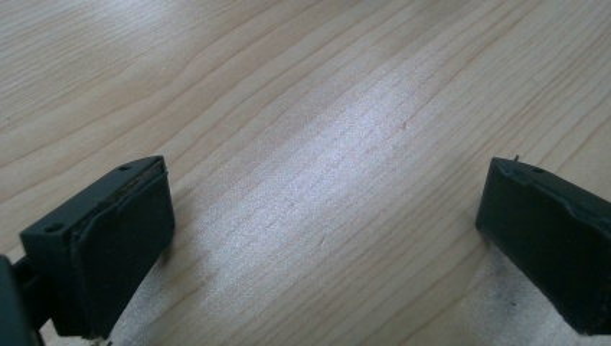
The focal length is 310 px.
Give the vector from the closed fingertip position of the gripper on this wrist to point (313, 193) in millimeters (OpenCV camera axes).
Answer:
(-7, 5, -10)

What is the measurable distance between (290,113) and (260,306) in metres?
0.065

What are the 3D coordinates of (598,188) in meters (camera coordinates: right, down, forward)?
(0.098, 0.005, 0.104)

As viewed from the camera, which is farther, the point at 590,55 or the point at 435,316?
the point at 590,55

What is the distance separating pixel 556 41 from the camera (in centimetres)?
12.9

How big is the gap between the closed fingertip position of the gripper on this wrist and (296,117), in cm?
2.6

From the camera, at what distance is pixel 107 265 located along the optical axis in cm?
6.0

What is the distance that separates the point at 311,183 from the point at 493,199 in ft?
0.169

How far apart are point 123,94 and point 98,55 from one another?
0.075 ft

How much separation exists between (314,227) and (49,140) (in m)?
0.096

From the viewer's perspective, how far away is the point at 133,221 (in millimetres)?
68

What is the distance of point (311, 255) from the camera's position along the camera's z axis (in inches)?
3.70

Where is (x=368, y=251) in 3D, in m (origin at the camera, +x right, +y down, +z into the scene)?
(0.019, 0.024, 0.095)

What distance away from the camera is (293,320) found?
3.43 inches

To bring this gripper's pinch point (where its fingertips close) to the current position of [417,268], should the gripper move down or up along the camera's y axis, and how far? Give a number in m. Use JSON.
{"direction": "down", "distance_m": 0.027}

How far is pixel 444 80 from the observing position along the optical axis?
120 millimetres

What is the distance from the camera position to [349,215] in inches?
3.89

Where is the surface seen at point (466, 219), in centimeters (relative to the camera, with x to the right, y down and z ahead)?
(5.1, 1.5, 9.9)

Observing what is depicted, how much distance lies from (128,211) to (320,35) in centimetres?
9.9

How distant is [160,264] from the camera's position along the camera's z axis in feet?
0.302

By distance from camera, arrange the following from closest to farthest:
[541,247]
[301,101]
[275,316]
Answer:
1. [541,247]
2. [275,316]
3. [301,101]

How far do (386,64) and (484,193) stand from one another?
64mm

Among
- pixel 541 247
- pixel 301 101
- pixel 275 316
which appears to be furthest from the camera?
pixel 301 101

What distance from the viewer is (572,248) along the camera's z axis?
0.060 meters

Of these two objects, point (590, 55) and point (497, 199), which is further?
point (590, 55)

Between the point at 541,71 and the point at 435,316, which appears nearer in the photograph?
the point at 435,316

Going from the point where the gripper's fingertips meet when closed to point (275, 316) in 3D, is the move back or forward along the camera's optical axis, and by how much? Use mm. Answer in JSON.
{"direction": "back", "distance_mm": 24}
